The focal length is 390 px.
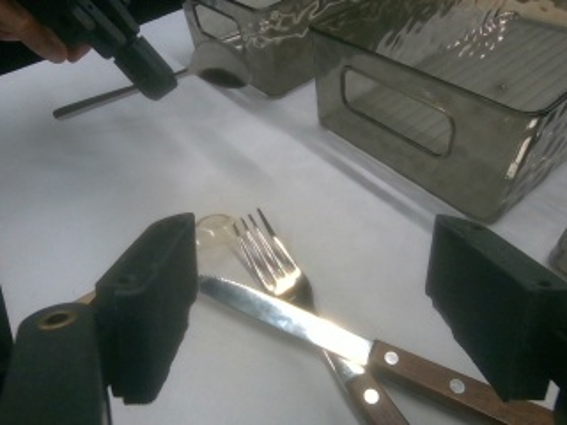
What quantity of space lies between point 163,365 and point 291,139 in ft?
0.792

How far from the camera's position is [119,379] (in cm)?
6.7

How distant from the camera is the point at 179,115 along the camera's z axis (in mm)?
338

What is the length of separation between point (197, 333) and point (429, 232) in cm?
14.1

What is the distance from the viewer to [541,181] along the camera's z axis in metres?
0.232

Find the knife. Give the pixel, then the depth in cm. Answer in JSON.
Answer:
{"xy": [318, 332], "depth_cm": 18.4}

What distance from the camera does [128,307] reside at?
6.4 cm

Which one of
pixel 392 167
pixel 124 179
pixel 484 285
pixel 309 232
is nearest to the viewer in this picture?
pixel 484 285

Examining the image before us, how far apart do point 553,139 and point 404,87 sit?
0.079 m

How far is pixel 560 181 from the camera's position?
23.8cm

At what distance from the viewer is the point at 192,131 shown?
31.9cm

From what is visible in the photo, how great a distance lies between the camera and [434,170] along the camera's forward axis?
227mm

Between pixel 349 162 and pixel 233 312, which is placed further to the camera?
pixel 349 162

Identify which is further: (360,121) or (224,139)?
(224,139)

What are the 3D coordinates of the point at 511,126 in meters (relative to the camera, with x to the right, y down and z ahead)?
(0.103, -0.039, 0.175)

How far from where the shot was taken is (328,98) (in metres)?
0.275

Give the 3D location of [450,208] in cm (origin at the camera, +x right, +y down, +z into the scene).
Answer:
(10.1, -0.3, 23.4)

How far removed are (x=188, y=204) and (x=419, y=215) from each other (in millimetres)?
150
